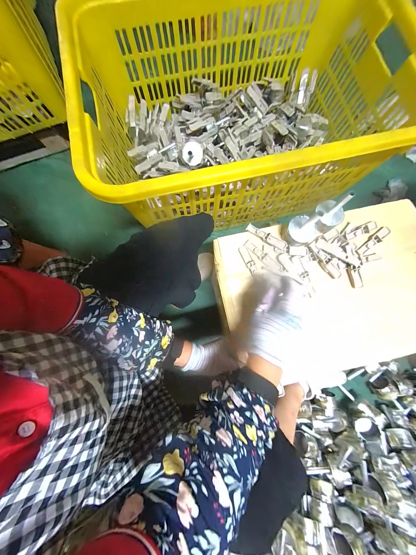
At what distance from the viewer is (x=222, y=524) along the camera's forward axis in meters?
0.18

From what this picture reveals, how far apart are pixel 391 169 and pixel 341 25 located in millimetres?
564

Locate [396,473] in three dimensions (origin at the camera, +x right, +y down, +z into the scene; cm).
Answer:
(50.3, 52.3, 49.7)

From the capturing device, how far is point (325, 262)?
0.41 m

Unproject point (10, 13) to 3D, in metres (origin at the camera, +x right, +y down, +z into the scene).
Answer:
(-0.463, -0.620, 0.437)

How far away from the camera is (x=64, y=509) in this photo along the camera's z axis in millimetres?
160

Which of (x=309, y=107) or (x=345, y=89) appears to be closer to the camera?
(x=345, y=89)

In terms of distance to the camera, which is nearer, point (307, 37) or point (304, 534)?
point (304, 534)

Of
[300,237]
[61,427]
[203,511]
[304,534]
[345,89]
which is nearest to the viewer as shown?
[61,427]

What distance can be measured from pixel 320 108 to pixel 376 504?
1238 millimetres

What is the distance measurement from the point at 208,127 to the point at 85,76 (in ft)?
1.24

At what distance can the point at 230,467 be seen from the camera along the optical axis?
0.20 meters

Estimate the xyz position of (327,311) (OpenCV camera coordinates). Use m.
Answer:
(0.271, 0.077, 0.422)

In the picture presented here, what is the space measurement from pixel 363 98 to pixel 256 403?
2.925 feet

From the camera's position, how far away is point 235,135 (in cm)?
62.1

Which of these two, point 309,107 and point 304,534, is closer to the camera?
point 304,534

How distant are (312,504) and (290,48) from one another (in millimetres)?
1434

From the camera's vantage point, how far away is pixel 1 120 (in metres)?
0.58

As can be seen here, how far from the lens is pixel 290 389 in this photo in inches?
20.70

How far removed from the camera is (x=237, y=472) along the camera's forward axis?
20.4 centimetres

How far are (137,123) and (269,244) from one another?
606 millimetres

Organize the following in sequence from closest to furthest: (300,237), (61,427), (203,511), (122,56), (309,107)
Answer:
1. (61,427)
2. (203,511)
3. (300,237)
4. (122,56)
5. (309,107)

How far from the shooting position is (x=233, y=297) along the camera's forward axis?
0.42m
